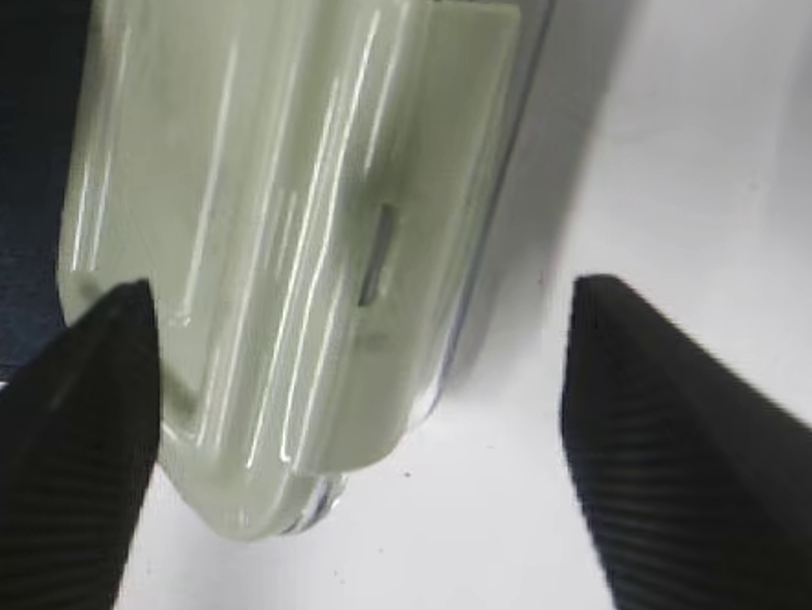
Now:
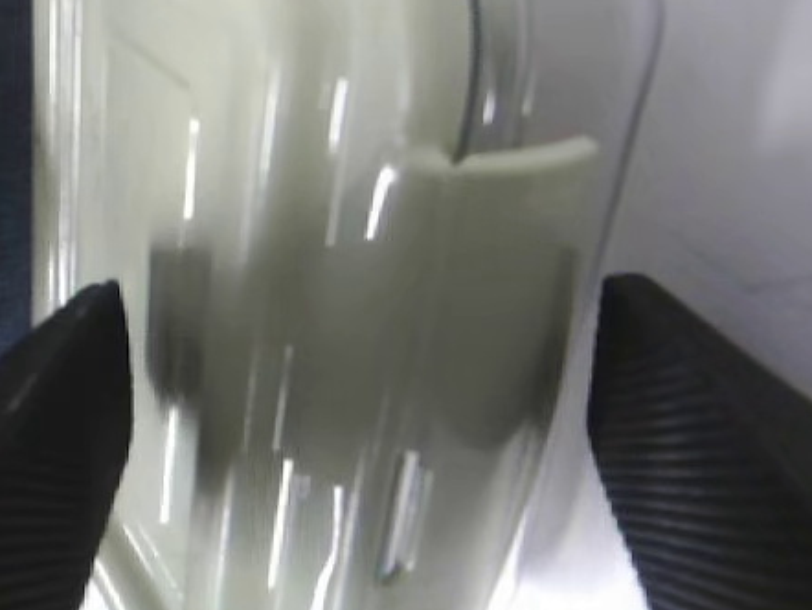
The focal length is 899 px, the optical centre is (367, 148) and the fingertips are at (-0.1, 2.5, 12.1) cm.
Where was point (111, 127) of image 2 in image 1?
[163, 13]
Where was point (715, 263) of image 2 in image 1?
[595, 122]
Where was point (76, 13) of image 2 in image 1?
out of view
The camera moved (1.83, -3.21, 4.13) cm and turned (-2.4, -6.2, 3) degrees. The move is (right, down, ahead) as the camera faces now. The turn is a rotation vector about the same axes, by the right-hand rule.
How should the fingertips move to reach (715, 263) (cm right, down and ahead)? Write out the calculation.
Match in image 1: (595, 122)
Lens distortion: small
Without the rotation = (595, 122) rotated by (2.4, 6.2, -3) degrees = (700, 68)
Parallax in y = 68 − 263 = -195 px
Pixels from centre = 68 − 148 = -80 px
Depth = (focal length × move down − pixels from centre × move ahead) ÷ parallax = (899 × (-3.21) − (-80) × 4.13) ÷ (-195) = (-2885.79 − (-330.4)) ÷ (-195) = -2555.39 ÷ (-195) = 13.1 cm
Right of the camera = (x − centre x) × depth ÷ focal length = (715 − 367) × 13.1 ÷ 899 = 5.1 cm
Down from the camera = (y − centre y) × depth ÷ focal length = (263 − 148) × 13.1 ÷ 899 = 1.7 cm
Offset = (right, down, depth) − fingertips = (5.1, 1.7, 13.1) − (-0.1, 2.5, 12.1) = (5.2, -0.8, 1.0) cm
Between the fingers? no
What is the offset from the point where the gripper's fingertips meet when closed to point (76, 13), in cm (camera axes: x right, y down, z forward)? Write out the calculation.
Match in image 1: out of view, so can't triangulate
Depth ≈ 13.2 cm
Right of the camera = (x − centre x) × depth ÷ focal length = (76 − 367) × 13.2 ÷ 899 = -4.3 cm
Down from the camera = (y − centre y) × depth ÷ focal length = (13 − 148) × 13.2 ÷ 899 = -2.0 cm
Offset = (right, down, depth) − fingertips = (-4.3, -2.0, 13.2) − (-0.1, 2.5, 12.1) = (-4.2, -4.5, 1.1) cm
Between the fingers? no
